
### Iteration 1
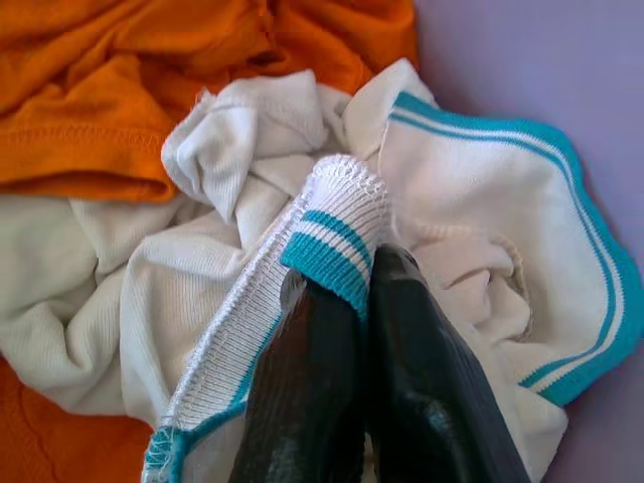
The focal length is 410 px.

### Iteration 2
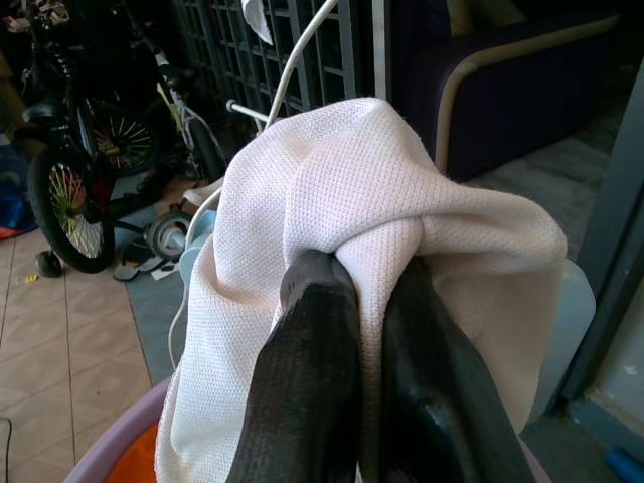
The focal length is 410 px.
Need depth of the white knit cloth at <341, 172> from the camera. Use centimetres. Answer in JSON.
{"result_cm": 8.3}
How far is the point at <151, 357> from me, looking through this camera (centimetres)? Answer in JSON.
{"result_cm": 107.2}
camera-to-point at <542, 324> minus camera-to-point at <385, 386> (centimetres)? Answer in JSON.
{"result_cm": 4.6}
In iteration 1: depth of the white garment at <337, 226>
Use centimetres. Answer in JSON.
{"result_cm": 7.3}
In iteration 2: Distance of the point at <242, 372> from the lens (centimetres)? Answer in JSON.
{"result_cm": 10.9}
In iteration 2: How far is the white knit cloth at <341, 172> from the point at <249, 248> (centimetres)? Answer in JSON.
{"result_cm": 3.7}
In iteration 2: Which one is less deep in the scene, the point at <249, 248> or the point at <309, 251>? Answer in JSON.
{"result": "point at <309, 251>"}
